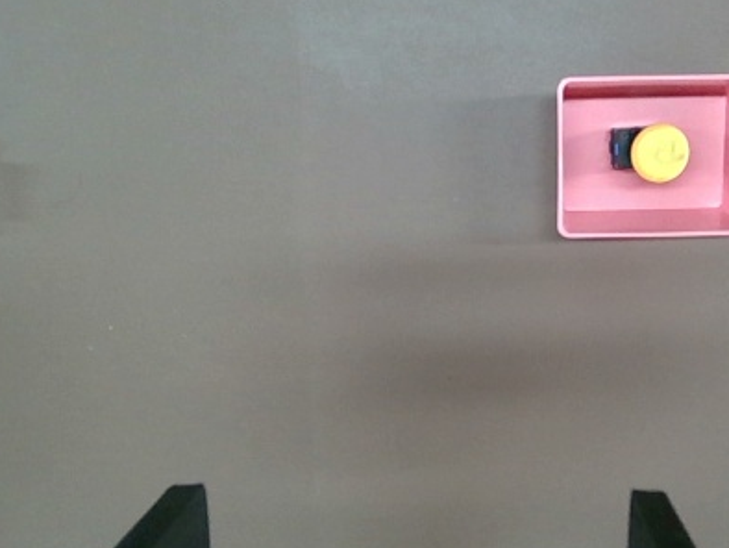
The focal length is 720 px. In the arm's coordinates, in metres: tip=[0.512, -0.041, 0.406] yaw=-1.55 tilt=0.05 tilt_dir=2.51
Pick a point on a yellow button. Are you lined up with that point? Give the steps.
Yellow button: at (659, 147)
Going straight down, the gripper lands at: (469, 243)
Error right in the image ≈ 0.129 m
Error up in the image ≈ 0.075 m
Image right, in the arm's axes = (cos(yaw), sin(yaw)) = (cos(-1.55), sin(-1.55)) = (0.021, -1.000)
Image up, in the arm's axes = (-sin(yaw), cos(yaw)) = (1.000, 0.021)
Move = error right * image right + error up * image up = 0.129 * (0.021, -1.000) + 0.075 * (1.000, 0.021) = (0.078, -0.127) m
Target = tip + move = (0.512, -0.041) + (0.078, -0.127) = (0.590, -0.168) m
Distance to move = sqrt(0.078^2 + (-0.127)^2) = 0.149 m
Lined up (within 0.02 m)? 0.149 >= 0.02, so no
